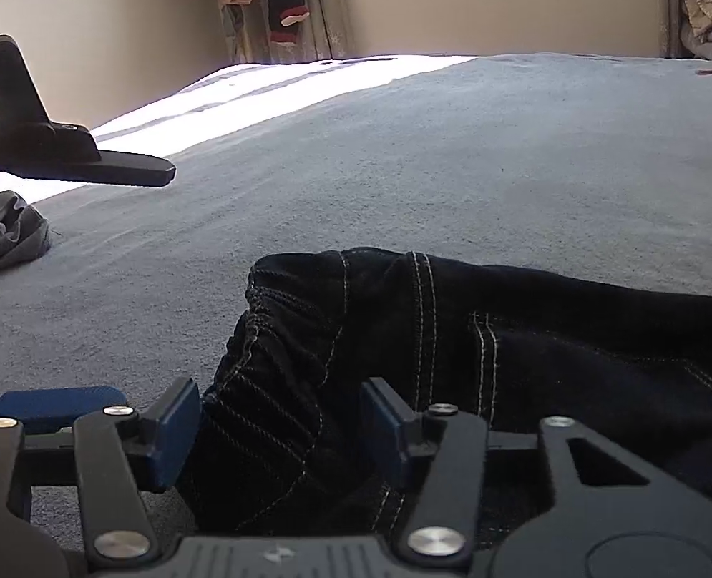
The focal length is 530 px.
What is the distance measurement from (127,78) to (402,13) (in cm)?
128.8

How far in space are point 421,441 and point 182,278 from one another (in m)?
0.348

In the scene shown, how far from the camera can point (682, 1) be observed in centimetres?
169.8

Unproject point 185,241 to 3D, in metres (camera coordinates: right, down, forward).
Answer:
(-0.158, -0.044, 0.480)

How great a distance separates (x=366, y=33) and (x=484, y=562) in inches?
103.24

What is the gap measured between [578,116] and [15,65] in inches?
29.48

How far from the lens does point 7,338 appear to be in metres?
0.358

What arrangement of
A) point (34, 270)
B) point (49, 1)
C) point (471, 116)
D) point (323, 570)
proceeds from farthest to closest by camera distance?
point (49, 1) > point (471, 116) > point (34, 270) > point (323, 570)

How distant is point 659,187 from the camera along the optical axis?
0.459 m

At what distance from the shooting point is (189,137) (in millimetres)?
900

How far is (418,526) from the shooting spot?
64 millimetres

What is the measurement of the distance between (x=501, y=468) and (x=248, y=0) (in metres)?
2.378

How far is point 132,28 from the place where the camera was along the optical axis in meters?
1.852

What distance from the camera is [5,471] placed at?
0.213 feet

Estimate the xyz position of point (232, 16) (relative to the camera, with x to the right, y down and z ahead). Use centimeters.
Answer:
(-55.3, -128.7, 223.8)

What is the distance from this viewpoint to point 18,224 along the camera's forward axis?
498 mm

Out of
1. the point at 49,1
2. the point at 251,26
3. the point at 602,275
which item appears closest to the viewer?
the point at 602,275

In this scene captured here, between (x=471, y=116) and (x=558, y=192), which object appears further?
(x=471, y=116)

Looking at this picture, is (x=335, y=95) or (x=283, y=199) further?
(x=335, y=95)

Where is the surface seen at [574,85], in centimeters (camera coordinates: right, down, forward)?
(42.0, -36.9, 89.2)

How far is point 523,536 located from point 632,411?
17.0cm

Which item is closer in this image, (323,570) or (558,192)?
(323,570)

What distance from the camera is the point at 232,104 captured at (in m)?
1.133
